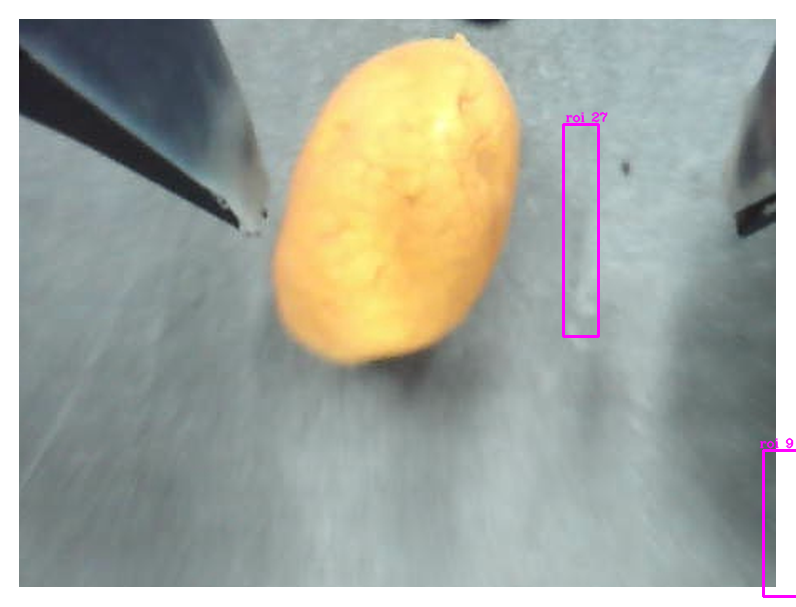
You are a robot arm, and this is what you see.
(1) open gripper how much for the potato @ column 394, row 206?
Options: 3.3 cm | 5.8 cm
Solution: 5.8 cm
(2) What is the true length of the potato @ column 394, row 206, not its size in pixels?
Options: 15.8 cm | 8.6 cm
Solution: 8.6 cm
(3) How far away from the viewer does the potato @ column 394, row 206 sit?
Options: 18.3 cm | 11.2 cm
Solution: 18.3 cm
